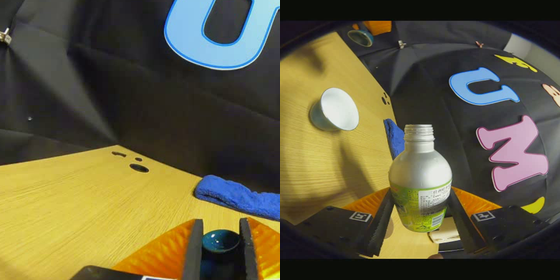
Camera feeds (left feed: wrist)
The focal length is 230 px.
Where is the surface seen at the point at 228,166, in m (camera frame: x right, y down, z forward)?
(0.255, 0.092, 0.630)

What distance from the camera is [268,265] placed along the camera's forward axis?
7.6 cm

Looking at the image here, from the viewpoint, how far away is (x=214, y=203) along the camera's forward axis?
50.3cm

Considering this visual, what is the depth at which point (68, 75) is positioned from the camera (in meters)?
0.693

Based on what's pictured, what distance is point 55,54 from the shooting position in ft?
2.154

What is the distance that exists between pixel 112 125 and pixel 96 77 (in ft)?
0.595

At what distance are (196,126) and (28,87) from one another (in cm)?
53.4

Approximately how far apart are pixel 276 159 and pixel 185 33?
18.99 inches

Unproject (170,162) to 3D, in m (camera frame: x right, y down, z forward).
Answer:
(0.092, 0.079, 0.717)

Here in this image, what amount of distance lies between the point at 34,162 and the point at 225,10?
64.5 centimetres

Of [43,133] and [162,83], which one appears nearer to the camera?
[162,83]

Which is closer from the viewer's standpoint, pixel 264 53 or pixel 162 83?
pixel 264 53

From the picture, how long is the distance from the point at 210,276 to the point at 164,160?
0.629 metres

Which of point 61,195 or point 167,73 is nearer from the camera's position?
point 61,195

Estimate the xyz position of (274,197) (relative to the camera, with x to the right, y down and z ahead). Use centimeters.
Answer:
(37.0, 20.3, 55.8)

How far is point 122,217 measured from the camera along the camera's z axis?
13.82 inches

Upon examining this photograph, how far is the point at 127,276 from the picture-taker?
76 millimetres

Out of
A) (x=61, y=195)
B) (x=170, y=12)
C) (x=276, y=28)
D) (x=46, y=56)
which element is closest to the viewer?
(x=61, y=195)

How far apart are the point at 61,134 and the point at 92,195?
1.313 ft

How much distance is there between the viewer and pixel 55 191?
1.209ft

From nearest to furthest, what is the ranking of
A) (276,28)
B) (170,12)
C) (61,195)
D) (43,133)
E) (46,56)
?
(61,195), (276,28), (170,12), (46,56), (43,133)

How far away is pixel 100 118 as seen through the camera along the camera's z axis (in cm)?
74.8

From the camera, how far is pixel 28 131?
2.241 ft
